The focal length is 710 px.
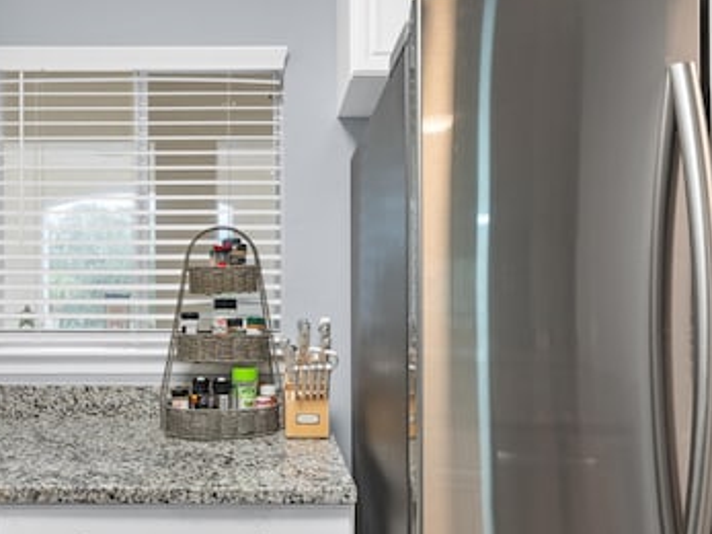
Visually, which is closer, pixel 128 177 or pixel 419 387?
pixel 419 387

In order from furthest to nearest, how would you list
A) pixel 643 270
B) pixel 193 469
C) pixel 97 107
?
pixel 97 107 → pixel 193 469 → pixel 643 270

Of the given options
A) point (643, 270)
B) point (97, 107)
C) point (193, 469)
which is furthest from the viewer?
point (97, 107)

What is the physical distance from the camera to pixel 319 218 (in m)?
2.16

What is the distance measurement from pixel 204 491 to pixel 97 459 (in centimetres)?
34

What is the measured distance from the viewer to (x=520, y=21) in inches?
45.0

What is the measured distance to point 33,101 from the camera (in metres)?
2.08

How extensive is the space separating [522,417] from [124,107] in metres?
1.55

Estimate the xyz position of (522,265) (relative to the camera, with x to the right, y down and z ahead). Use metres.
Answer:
(0.25, 0.00, 1.13)

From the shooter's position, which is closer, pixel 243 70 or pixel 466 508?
pixel 466 508

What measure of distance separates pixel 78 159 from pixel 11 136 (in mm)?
220

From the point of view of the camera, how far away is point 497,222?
1.14 metres

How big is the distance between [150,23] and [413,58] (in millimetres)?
1248

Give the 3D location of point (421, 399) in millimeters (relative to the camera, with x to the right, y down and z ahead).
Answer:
(101, 211, 1146)

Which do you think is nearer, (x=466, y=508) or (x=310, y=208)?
(x=466, y=508)

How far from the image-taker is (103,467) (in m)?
1.49

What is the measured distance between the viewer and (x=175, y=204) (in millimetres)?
2138

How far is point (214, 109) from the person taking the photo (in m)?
2.14

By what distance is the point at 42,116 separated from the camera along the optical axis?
209 centimetres

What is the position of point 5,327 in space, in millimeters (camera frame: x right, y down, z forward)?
(-1072, 184, 2064)

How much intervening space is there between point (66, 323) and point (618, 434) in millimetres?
1596

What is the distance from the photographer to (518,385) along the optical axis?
113 centimetres

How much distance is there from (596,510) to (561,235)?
42 centimetres
